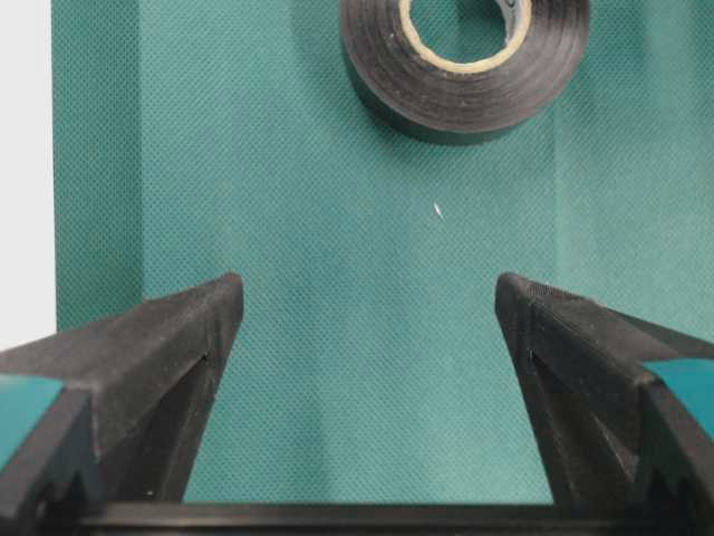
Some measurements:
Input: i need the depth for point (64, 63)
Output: Around 0.209 m.
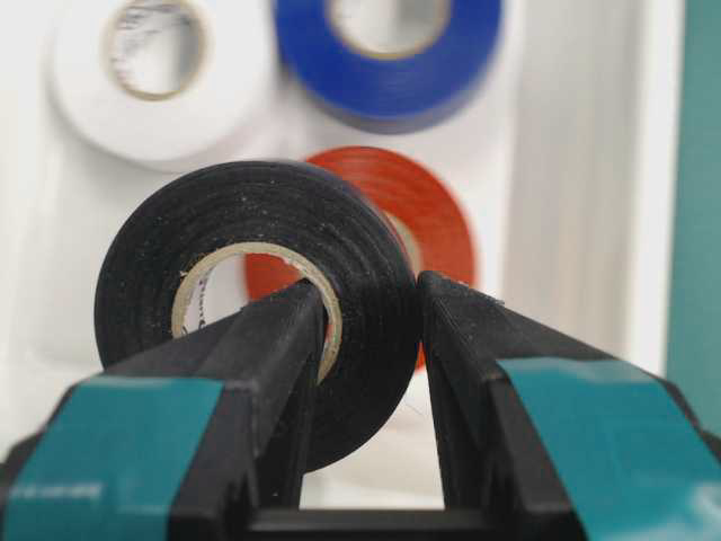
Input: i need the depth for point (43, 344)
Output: Around 0.249 m.
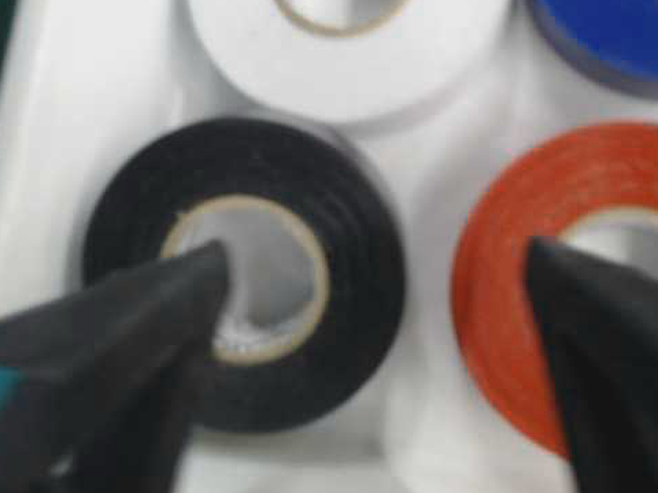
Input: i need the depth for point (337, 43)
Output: Around 0.193 m.
